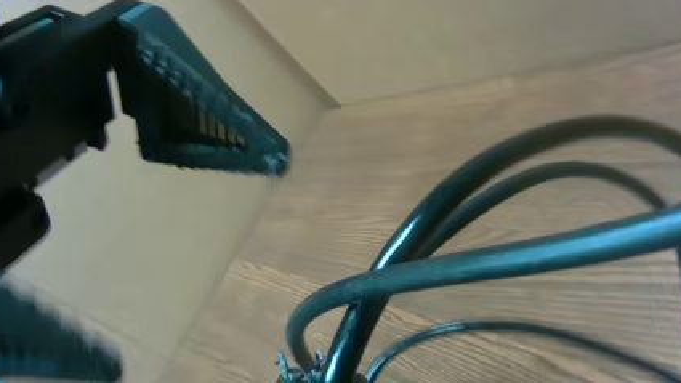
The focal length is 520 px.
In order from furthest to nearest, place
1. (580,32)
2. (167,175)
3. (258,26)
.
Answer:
(258,26) → (167,175) → (580,32)

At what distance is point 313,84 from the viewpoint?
115.0 centimetres

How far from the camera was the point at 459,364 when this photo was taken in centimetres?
52.2

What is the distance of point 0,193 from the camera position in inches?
7.01

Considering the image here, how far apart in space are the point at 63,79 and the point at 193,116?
0.151 feet

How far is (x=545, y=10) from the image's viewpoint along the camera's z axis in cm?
63.3

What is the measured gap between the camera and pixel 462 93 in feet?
2.668

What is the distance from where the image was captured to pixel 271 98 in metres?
1.101

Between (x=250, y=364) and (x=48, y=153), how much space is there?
2.137ft

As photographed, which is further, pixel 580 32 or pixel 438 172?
pixel 438 172

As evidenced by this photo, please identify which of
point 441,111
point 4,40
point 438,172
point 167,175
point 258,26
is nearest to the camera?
point 4,40

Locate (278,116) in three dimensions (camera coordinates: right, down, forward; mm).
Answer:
(-133, -160, 1113)

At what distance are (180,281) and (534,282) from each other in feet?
2.294

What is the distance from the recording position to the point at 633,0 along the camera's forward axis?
0.564 m

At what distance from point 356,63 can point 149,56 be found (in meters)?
0.780

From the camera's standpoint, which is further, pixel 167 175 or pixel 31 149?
pixel 167 175

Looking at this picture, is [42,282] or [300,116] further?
[300,116]

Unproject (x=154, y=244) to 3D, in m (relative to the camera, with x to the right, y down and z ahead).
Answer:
(-0.348, 0.099, 0.968)

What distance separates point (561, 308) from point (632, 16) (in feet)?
1.111

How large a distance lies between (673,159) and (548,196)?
0.405 feet

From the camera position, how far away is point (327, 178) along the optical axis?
96.3cm

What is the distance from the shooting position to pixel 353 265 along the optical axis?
747 mm

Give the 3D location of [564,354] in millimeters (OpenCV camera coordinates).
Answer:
(197, 144, 452)
